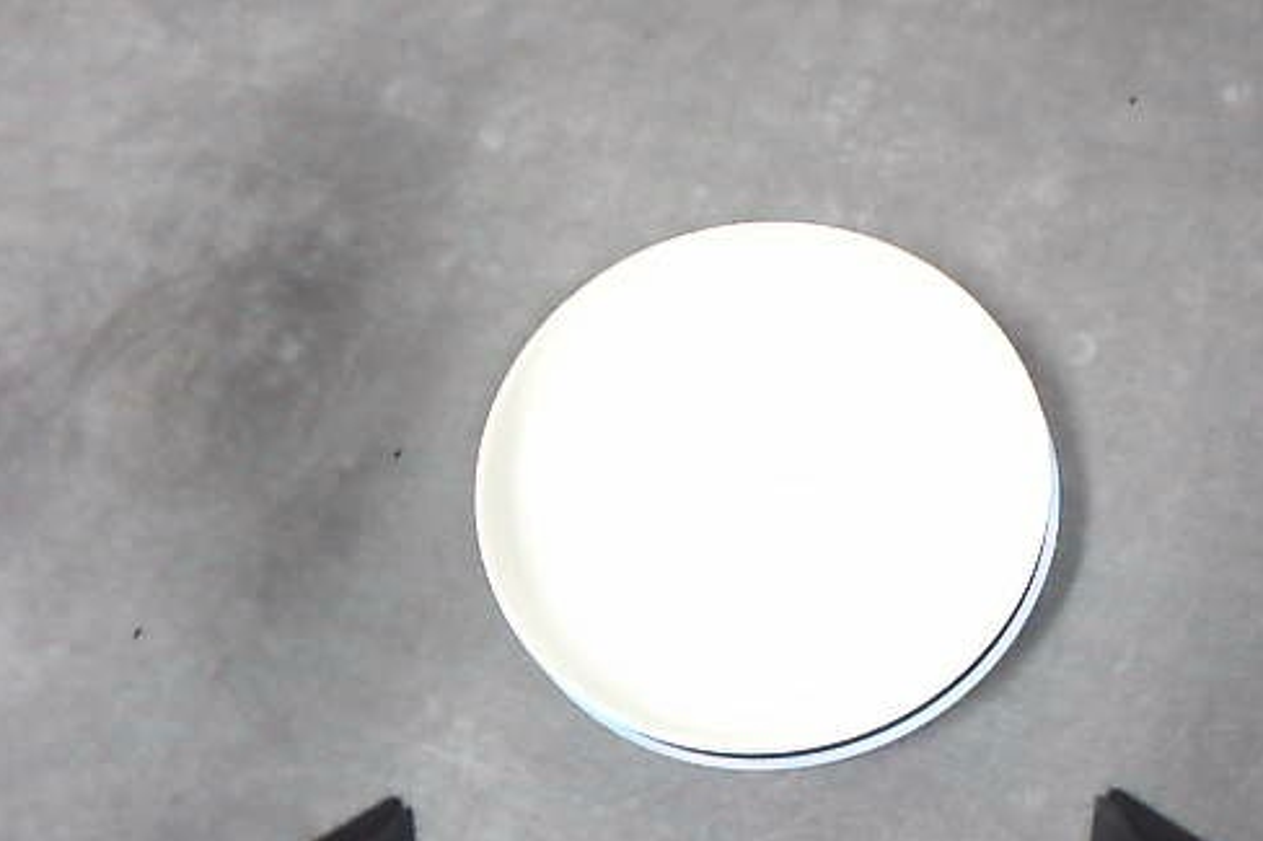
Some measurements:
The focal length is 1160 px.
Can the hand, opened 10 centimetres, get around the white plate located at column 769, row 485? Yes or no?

no

